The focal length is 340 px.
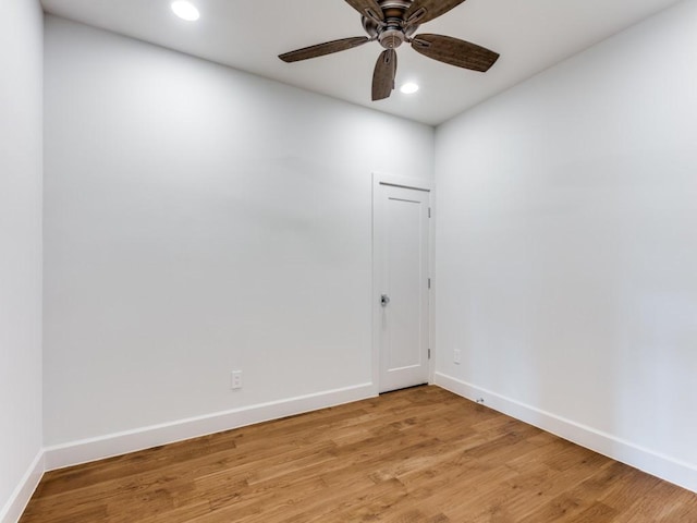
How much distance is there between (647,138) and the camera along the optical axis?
7.13 feet

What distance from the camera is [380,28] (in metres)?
1.69

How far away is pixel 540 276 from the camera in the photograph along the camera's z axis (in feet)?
9.09

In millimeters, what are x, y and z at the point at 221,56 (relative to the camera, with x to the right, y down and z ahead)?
(-964, -1560, 2582)

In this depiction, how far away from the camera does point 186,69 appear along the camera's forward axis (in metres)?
2.56

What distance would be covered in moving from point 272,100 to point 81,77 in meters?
1.31

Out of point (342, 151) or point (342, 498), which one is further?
point (342, 151)

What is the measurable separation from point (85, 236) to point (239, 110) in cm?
145

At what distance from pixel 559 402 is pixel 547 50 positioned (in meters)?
2.64

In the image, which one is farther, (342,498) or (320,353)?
(320,353)

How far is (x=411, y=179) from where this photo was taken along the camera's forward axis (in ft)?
11.8

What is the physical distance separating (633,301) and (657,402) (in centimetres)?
63

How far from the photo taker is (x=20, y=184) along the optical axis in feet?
5.76

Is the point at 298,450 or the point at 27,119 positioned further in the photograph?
the point at 298,450

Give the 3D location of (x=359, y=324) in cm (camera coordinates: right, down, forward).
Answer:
(11, 61, 329)

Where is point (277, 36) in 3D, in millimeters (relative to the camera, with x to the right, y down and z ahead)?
(-493, -1555, 2350)

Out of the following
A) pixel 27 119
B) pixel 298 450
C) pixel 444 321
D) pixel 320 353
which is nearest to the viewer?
pixel 27 119

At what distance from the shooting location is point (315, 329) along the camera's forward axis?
306 centimetres

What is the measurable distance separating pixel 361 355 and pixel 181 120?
2.51 meters

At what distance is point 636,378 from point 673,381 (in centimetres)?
18

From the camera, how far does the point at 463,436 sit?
2596 millimetres

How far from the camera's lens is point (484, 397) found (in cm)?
320

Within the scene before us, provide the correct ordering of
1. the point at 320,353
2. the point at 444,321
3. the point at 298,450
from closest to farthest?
the point at 298,450 < the point at 320,353 < the point at 444,321
